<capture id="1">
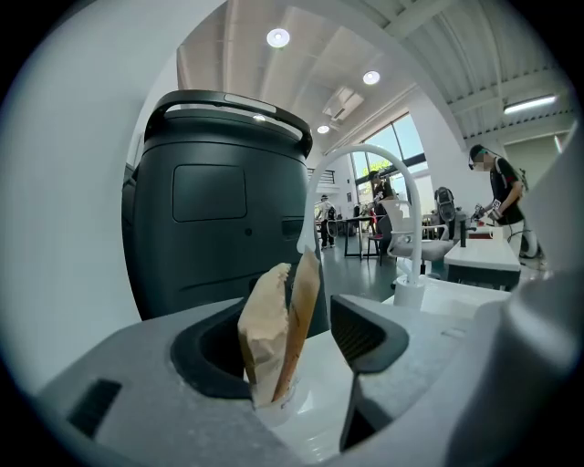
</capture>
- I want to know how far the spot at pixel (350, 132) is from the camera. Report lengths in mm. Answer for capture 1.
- approx. 4805 mm
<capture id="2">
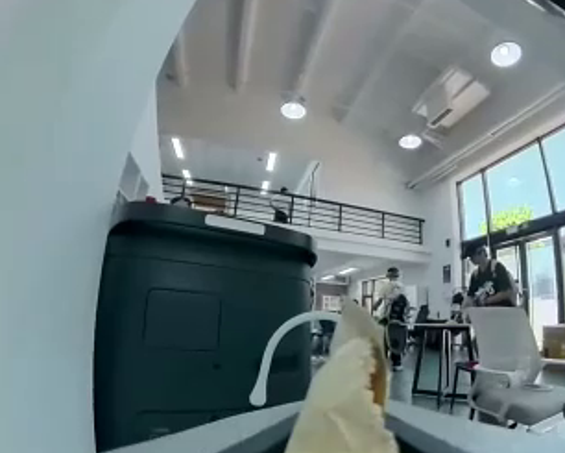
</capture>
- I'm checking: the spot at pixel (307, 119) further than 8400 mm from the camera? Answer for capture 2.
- nope
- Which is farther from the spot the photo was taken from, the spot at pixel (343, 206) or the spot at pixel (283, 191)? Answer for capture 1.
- the spot at pixel (343, 206)
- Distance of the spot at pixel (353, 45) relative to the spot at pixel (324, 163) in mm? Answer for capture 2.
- approx. 2574 mm
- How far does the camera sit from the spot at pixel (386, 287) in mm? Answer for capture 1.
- approx. 1264 mm
